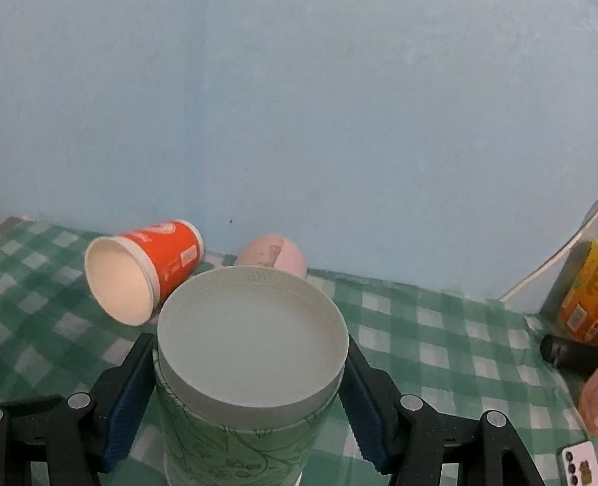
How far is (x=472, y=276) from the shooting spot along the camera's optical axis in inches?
14.53

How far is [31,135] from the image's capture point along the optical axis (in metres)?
0.322

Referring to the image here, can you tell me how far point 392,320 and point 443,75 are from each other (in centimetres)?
26.5

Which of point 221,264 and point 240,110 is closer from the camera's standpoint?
point 240,110

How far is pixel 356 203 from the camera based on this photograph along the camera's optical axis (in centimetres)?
34.2

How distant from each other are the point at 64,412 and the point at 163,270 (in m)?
0.212

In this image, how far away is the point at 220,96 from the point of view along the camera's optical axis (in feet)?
0.975

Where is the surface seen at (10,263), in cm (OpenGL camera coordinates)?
(-37.6, -2.2, -28.5)

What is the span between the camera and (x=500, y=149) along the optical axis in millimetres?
290

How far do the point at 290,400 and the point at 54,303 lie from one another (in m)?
0.310

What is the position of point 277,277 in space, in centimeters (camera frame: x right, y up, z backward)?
(-0.8, -1.2, -11.1)

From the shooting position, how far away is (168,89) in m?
0.294

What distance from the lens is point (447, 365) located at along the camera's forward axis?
28.5cm

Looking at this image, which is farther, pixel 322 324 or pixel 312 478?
pixel 312 478

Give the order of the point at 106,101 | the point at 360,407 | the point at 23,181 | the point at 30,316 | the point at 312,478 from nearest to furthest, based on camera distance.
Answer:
the point at 360,407 < the point at 312,478 < the point at 30,316 < the point at 106,101 < the point at 23,181

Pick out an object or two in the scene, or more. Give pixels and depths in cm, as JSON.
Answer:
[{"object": "green checked tablecloth", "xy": [436, 353], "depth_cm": 29.8}, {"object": "green leaf-patterned paper cup", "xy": [237, 461], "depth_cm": 8.2}, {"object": "blue wall", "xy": [283, 83], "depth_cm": 28.7}]

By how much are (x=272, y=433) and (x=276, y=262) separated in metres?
0.193

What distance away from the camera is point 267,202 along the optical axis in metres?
0.351
